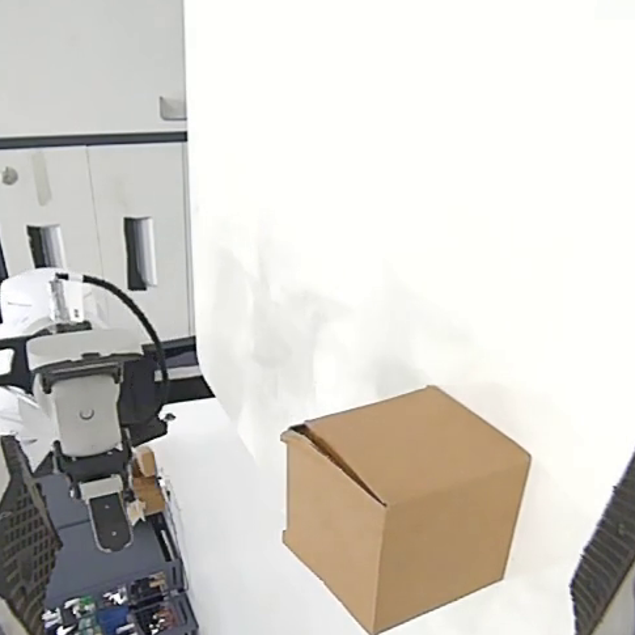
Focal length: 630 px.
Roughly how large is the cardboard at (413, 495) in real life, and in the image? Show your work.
Physical size ~ 12.8 cm
Endpoints: (292, 549), (521, 449)
Size in the image = sqrt((521 - 292)**2 + (549 - 449)**2) = 250 px
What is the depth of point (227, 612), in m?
4.177
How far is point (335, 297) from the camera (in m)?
0.431
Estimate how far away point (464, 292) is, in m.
0.310
